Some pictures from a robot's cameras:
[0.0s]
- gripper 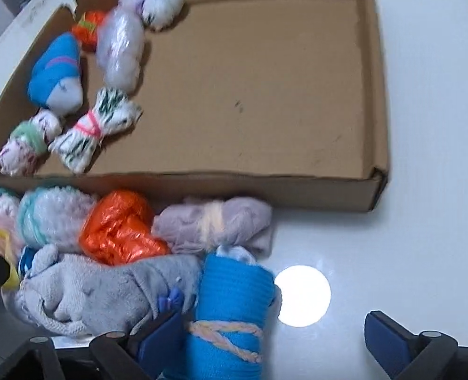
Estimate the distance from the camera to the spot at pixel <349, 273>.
About 17.0 cm from the camera.
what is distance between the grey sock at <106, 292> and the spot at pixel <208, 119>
Looks like 12.4 cm.
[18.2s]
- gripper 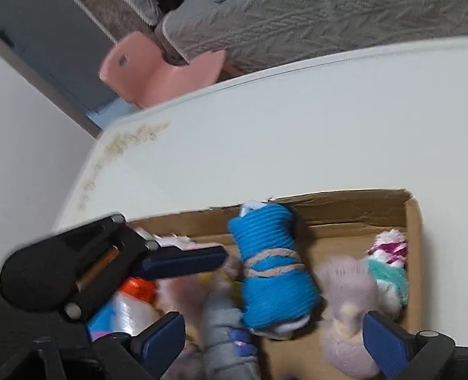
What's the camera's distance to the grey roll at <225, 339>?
The grey roll at <225, 339> sits about 20.8 cm away.
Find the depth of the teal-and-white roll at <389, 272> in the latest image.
16.9 cm.
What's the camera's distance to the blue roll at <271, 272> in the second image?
The blue roll at <271, 272> in the second image sits about 20.3 cm away.
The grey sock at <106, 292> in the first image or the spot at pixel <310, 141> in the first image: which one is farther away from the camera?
The spot at pixel <310, 141> in the first image is further.
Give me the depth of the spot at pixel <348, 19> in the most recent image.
81.6 cm from the camera.
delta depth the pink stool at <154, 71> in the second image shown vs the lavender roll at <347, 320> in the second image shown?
88.4 cm, approximately.
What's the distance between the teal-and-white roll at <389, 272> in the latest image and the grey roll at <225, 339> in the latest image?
approx 10.9 cm
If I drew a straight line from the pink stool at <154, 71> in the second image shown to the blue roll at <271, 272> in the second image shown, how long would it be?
Straight line: 98.6 cm.
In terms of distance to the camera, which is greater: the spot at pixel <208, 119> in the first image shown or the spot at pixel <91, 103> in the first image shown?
That's the spot at pixel <91, 103> in the first image shown.
